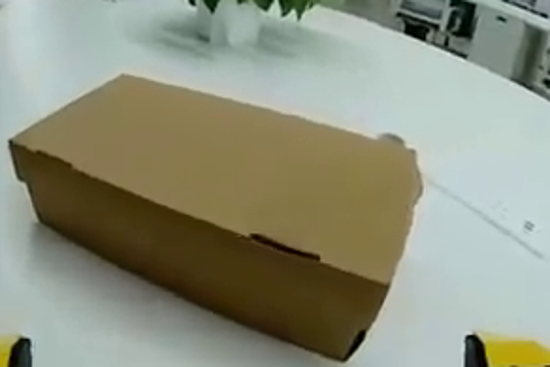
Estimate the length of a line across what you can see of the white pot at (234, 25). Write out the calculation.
Physical size ≈ 12.9 cm
Edge pixels: (198, 17), (260, 17)
Size in the image = 260 − 198 = 62 px
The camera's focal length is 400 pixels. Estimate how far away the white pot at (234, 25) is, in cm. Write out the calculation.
Depth = focal length × physical size ÷ size in the image = 400 × 12.9 ÷ 62 = 83.2 cm
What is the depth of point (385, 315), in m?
0.277
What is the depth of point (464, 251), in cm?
33.4
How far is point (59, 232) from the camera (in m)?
0.323
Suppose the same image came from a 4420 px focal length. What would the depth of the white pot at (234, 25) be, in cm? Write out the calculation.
Depth = focal length × physical size ÷ size in the image = 4420 × 12.9 ÷ 62 = 919.6 cm
